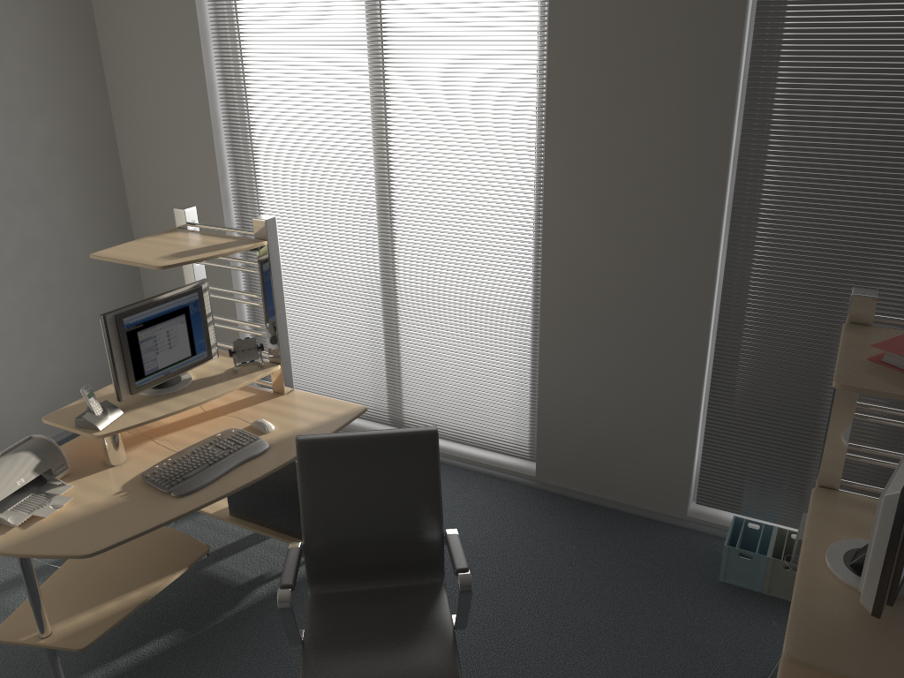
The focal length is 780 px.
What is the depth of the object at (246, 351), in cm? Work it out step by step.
Opposite edges: (228, 350), (264, 350)
Real span ≈ 16.5 cm
Apparent span = 264 - 228 = 36 px
Distance from the camera = focal length × real span / apparent span = 780 × 16.5 / 36 = 357.5 cm
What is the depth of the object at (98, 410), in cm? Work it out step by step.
Opposite edges: (81, 388), (120, 416)
Real span ≈ 18.9 cm
Apparent span = √((120 - 81)² + (416 - 388)²) = 48 px
Distance from the camera = focal length × real span / apparent span = 780 × 18.9 / 48 = 307.1 cm
